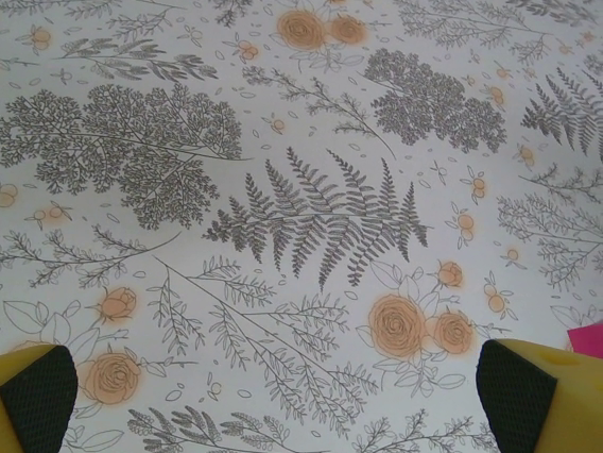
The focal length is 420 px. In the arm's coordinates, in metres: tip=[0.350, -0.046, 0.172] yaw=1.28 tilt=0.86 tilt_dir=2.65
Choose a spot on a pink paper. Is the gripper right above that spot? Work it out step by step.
Pink paper: pixel (585, 338)
Spot straight below the gripper: (210, 370)
Gap right in the picture ≈ 0.268 m
Gap up in the picture ≈ 0.019 m
Picture right, in the arm's axes = (cos(yaw), sin(yaw)) = (cos(1.28), sin(1.28)) = (0.287, 0.958)
Picture up, in the arm's axes = (-sin(yaw), cos(yaw)) = (-0.958, 0.287)
Move = gap right × picture right + gap up × picture up = 0.268 × (0.287, 0.958) + 0.019 × (-0.958, 0.287) = (0.059, 0.262) m
Goal = tip + move = (0.350, -0.046) + (0.059, 0.262) = (0.409, 0.216) m
Distance to move = √(0.059² + 0.262²) = 0.269 m
Lined up (within 0.02 m)? 0.269 ≥ 0.02, so no
